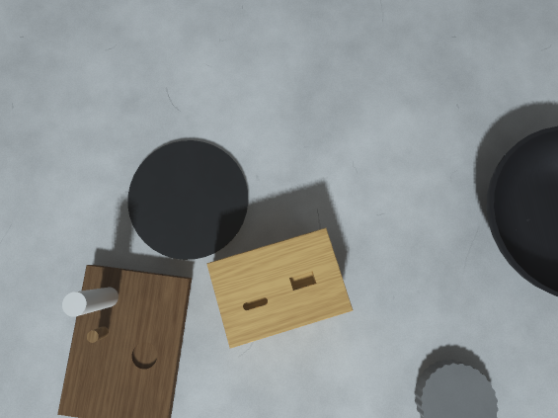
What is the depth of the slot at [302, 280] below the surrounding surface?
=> 7 mm.
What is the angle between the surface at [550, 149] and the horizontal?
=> 46°.
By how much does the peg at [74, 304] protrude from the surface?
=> 60 mm.
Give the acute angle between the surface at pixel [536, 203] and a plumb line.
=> 90°.
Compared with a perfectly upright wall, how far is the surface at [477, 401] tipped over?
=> 90°.
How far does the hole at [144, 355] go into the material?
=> 3 mm.
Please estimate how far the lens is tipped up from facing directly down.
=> 8°.
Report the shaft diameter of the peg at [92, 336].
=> 8 mm.
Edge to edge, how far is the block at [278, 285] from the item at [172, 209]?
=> 7 mm.
